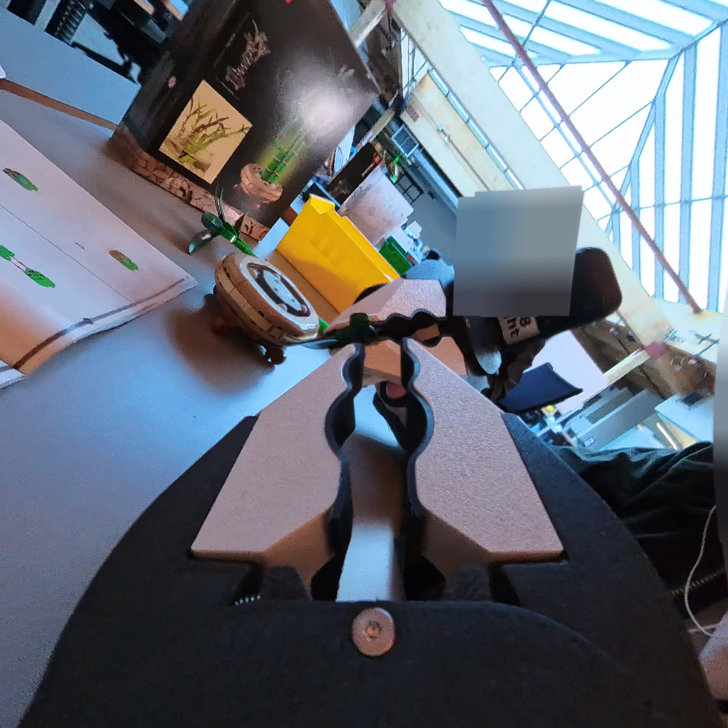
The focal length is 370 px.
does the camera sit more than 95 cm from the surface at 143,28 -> yes
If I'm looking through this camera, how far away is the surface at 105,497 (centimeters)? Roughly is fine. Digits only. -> 16
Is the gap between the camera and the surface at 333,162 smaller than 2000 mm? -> yes
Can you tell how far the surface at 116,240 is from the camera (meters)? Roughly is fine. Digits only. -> 0.31
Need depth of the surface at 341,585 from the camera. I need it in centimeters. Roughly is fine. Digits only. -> 22
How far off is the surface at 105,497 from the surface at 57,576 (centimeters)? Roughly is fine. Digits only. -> 3
